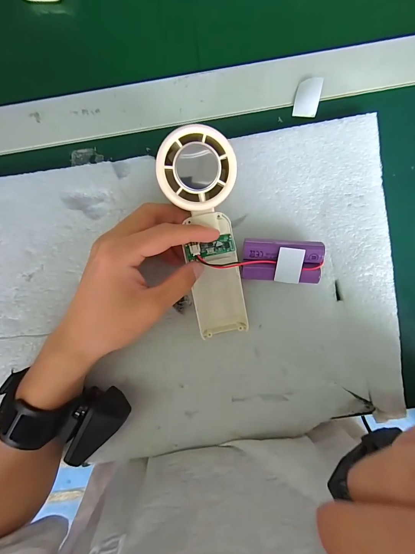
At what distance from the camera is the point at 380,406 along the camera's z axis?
262mm

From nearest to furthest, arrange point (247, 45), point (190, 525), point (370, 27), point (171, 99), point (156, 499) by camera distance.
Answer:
point (190, 525)
point (156, 499)
point (171, 99)
point (370, 27)
point (247, 45)

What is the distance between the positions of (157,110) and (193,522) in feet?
1.079

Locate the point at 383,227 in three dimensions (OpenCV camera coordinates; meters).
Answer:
(0.156, -0.044, 0.241)

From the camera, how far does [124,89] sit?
0.797 feet

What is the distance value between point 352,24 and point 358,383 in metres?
0.638

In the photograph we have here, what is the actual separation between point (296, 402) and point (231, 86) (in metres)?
0.297

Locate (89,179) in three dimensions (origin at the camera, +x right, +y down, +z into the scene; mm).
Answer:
(-105, -86, 241)

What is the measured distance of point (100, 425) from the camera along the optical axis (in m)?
0.224

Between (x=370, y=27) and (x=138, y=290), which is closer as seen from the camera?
(x=138, y=290)

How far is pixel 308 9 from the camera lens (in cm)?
51.5

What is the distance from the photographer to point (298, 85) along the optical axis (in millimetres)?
241

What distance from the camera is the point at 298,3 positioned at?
515 millimetres

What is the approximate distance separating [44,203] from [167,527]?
273 millimetres

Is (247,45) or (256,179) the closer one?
(256,179)

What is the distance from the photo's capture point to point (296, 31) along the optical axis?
1.792ft

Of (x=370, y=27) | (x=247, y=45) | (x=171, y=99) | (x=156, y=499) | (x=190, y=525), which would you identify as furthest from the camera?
(x=247, y=45)

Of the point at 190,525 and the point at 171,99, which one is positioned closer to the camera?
the point at 190,525

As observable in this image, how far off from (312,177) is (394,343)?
17.0 cm

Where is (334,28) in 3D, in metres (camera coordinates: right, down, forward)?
(0.244, -0.477, 0.524)

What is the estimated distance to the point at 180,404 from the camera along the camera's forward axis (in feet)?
0.850

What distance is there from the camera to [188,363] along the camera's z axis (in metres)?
0.255

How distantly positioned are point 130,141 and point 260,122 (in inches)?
4.73
